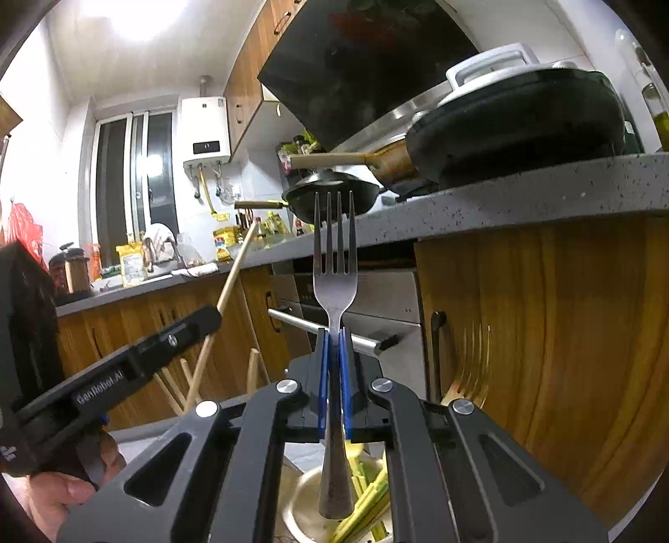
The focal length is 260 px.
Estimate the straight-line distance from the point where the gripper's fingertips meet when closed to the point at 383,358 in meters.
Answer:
0.331

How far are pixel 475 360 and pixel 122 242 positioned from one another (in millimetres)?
2059

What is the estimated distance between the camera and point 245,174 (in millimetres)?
1657

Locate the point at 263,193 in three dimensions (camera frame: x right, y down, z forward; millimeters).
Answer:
(-457, -536, 1616)

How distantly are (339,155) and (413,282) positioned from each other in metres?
0.342

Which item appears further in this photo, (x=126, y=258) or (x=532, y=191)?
(x=126, y=258)

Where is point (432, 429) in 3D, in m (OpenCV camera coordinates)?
(0.030, 0.047, 0.063)

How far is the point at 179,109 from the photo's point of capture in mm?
1486

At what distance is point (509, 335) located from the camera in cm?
22.8

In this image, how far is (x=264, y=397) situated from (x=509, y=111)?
0.238 meters

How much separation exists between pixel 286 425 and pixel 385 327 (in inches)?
13.96

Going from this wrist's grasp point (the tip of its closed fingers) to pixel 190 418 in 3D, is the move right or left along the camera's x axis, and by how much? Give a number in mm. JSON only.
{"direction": "left", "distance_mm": 44}

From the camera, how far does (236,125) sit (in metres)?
1.408

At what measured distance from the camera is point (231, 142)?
60.19 inches

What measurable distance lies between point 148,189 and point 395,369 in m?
2.034

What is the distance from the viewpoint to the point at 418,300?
13.22 inches

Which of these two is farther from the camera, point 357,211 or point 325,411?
point 357,211

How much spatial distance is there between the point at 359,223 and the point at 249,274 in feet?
3.058

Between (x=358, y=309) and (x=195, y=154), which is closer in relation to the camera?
(x=358, y=309)

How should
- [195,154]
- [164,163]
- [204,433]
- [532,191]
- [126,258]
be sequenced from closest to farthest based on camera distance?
1. [204,433]
2. [532,191]
3. [126,258]
4. [195,154]
5. [164,163]

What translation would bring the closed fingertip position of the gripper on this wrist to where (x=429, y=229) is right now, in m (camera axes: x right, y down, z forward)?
(0.105, -0.085, 0.135)

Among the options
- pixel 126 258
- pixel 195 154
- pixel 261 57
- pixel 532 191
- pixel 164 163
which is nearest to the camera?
pixel 532 191

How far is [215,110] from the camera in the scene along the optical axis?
4.861ft

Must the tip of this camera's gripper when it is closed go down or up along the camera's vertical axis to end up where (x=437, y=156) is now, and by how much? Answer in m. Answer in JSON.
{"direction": "up", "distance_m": 0.153}

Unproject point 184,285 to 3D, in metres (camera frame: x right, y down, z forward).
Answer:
(-0.703, 0.057, 1.083)

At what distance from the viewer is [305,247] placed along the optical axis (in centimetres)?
50.9

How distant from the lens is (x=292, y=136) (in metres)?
1.488
